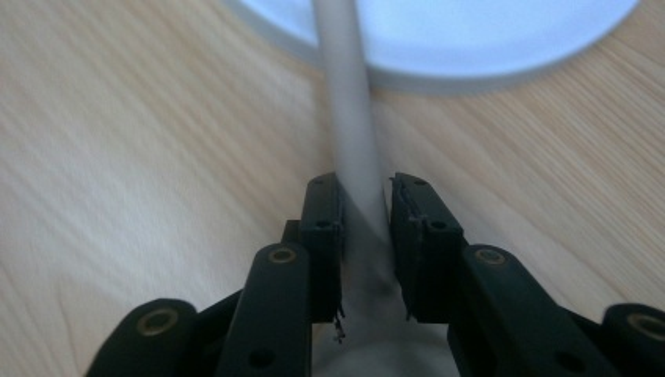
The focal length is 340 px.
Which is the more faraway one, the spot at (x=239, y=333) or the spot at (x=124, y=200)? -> The spot at (x=124, y=200).
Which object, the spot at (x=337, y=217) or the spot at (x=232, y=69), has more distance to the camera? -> The spot at (x=232, y=69).
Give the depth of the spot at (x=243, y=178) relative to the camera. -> 115mm.
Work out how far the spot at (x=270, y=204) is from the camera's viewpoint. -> 113mm.
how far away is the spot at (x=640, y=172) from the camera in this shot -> 127mm.
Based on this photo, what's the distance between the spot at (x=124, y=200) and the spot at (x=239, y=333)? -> 81mm.
